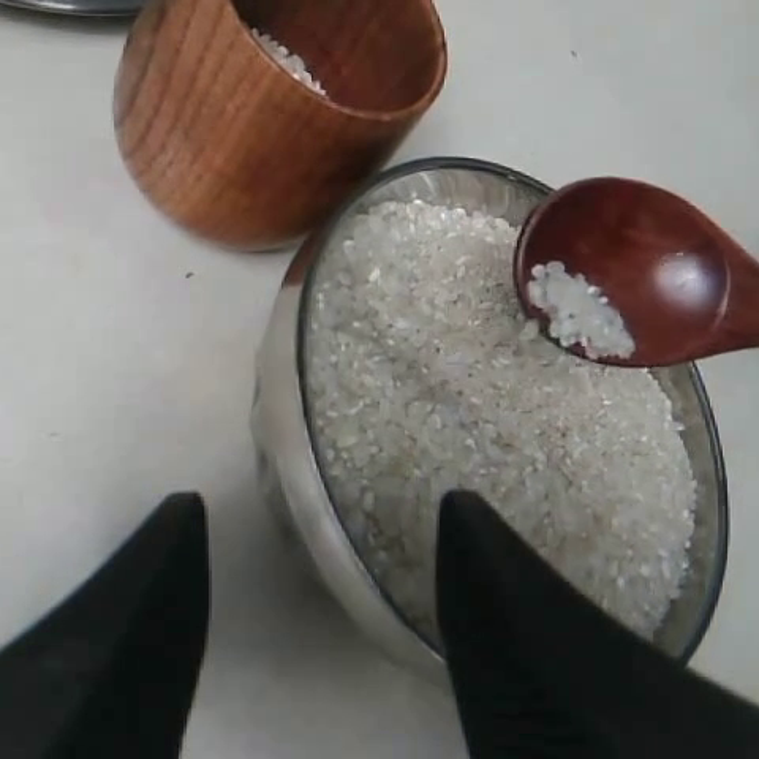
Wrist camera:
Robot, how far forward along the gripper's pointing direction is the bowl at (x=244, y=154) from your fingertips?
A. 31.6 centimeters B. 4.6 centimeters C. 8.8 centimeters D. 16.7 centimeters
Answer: C.
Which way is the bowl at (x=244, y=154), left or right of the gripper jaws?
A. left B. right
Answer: A.
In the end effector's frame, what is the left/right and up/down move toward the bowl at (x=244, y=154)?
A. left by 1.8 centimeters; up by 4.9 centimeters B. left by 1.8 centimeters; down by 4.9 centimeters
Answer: A.
